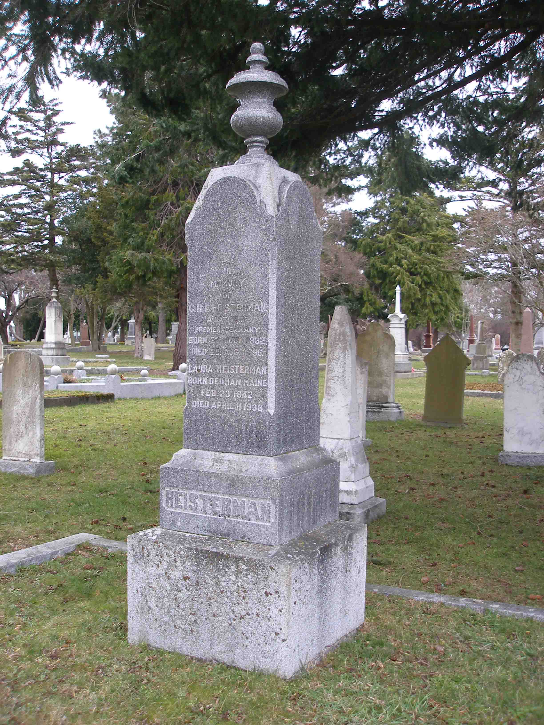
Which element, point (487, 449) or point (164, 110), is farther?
point (487, 449)

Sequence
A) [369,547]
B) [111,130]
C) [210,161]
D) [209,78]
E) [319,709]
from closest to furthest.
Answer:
1. [319,709]
2. [369,547]
3. [209,78]
4. [210,161]
5. [111,130]

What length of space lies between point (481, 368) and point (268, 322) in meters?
27.6

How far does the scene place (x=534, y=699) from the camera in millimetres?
3193

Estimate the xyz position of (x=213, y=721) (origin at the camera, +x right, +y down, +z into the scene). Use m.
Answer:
(-0.27, 1.65, 3.07)

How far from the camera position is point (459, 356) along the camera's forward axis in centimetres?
1266

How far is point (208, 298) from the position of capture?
3957 mm

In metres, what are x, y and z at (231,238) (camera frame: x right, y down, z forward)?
(-0.24, -0.72, 3.87)

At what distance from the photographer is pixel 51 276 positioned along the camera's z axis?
3688 centimetres

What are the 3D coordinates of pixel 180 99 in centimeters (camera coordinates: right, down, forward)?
(-110, -317, 804)

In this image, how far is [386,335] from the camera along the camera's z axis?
43.7 feet

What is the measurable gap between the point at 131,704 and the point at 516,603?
281cm

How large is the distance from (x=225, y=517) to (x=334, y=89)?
5.84 m

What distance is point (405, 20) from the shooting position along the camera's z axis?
7.00 metres

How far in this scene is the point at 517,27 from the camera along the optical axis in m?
6.84

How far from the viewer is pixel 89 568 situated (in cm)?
503

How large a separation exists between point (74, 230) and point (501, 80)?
3127cm

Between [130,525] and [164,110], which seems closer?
[130,525]

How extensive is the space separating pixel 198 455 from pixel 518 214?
2319 cm

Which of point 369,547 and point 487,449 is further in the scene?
point 487,449

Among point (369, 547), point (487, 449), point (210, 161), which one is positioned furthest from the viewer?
point (210, 161)

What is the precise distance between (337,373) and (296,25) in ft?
11.9

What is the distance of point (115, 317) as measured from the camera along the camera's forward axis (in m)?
60.2
